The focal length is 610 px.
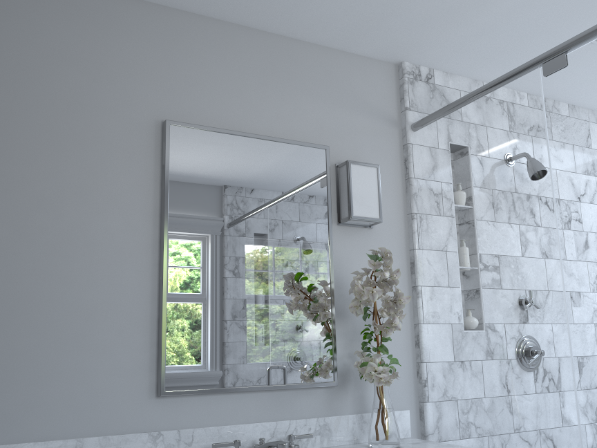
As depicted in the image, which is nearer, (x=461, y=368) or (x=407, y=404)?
(x=407, y=404)

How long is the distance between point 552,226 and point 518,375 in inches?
59.0

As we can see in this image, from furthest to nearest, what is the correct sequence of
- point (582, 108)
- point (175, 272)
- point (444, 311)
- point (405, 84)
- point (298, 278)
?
point (582, 108)
point (444, 311)
point (405, 84)
point (298, 278)
point (175, 272)

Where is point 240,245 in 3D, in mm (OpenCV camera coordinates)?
(-217, 81, 2291)

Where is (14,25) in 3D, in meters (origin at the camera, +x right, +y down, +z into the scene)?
(-0.95, -0.67, 2.09)

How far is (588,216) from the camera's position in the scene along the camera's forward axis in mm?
5532

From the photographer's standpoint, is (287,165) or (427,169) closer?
(287,165)

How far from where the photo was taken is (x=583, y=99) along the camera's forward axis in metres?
6.14

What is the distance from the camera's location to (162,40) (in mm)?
2340

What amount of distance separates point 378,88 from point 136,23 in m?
1.10

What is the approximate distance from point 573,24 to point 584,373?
10.2 ft

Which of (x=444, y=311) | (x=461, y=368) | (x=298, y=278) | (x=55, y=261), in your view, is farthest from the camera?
(x=444, y=311)

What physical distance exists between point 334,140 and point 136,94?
2.75 feet

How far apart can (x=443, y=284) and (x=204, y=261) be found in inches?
152

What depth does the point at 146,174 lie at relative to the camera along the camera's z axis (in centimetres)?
220

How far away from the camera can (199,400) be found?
2131mm

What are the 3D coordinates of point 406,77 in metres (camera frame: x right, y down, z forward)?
(0.50, -0.68, 2.84)

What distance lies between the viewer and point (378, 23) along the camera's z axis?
99.4 inches

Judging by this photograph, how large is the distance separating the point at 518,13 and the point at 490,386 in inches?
130

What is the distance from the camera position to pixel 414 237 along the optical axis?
2678mm

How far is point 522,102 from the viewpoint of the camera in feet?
21.0

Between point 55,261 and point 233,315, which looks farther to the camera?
point 233,315

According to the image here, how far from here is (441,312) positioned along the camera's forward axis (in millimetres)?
5524
